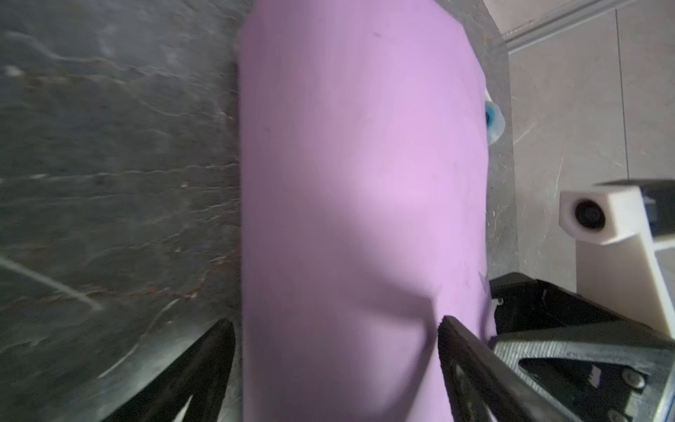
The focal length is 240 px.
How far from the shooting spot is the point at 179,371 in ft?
0.22

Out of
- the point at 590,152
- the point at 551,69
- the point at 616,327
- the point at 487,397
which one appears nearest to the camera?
the point at 487,397

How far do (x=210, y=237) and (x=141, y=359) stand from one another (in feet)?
0.17

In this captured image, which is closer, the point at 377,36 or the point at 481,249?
the point at 377,36

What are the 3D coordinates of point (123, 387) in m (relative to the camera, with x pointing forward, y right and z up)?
(0.092, -0.084, -0.069)

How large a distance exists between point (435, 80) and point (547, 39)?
2.440ft

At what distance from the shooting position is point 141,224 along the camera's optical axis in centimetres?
9.8

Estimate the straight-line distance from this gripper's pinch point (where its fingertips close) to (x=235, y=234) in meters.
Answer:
0.07

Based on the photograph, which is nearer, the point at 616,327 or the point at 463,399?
the point at 463,399

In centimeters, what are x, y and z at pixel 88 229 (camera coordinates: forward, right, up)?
(8.8, -9.3, -1.0)

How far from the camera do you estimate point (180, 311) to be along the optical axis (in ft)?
0.35

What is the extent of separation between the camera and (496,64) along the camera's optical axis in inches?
19.64

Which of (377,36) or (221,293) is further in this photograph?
(221,293)

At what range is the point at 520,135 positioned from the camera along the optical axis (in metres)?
0.60

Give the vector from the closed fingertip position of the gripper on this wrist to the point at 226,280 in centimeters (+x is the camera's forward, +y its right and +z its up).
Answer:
(2.5, -5.5, 1.3)

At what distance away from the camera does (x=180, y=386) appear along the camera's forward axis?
0.07m

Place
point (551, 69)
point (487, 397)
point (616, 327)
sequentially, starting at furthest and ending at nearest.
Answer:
point (551, 69)
point (616, 327)
point (487, 397)

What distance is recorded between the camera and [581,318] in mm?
157

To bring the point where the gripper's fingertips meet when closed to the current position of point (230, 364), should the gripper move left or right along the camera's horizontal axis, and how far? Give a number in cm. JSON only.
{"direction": "left", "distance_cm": 4.1}

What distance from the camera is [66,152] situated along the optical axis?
0.09 m

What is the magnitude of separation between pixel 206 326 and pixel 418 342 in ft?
0.32

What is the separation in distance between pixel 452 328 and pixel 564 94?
2.373 feet

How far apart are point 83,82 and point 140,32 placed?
1.20 inches

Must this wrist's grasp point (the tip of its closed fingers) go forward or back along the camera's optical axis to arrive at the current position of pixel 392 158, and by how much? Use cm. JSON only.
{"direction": "back", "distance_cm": 1.8}

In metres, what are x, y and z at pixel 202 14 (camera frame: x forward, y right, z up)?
(0.118, -0.068, 0.087)

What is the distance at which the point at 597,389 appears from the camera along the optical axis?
5.08 inches

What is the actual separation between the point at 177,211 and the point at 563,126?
0.76 metres
